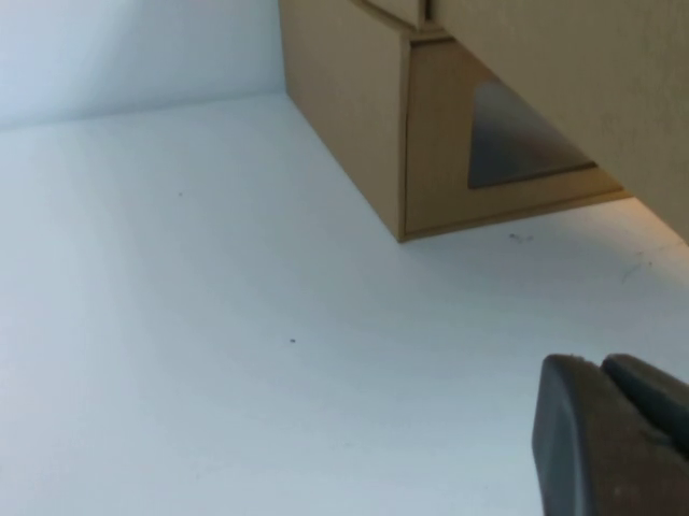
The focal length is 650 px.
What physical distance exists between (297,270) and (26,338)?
143 mm

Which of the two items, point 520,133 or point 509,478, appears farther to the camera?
point 520,133

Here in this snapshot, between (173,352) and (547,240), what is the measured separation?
227mm

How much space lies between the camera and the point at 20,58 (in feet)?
1.71

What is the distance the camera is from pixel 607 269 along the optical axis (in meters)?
0.37

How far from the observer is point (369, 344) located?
0.32 metres

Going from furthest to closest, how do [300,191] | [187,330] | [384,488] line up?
[300,191] → [187,330] → [384,488]

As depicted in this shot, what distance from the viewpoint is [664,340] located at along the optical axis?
1.054 feet

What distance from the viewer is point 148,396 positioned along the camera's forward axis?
0.964 ft

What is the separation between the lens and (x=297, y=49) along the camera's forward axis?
0.51 metres

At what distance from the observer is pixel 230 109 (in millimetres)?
580

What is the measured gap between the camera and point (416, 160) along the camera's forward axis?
0.37 metres

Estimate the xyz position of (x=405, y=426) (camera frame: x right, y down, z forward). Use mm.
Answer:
(29, 67, 276)

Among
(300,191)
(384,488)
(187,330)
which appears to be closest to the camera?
(384,488)

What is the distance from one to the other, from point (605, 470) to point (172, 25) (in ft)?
1.77

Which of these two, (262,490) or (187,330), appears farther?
(187,330)

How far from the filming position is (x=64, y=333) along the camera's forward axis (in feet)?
1.08

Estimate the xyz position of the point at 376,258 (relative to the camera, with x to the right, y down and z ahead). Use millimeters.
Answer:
(23, -5, 379)

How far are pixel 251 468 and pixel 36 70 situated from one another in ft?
1.36

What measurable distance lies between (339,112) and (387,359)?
20.4cm

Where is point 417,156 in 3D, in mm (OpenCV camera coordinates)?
(45, -63, 370)

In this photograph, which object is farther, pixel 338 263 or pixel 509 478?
pixel 338 263

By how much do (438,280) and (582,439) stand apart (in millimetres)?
279
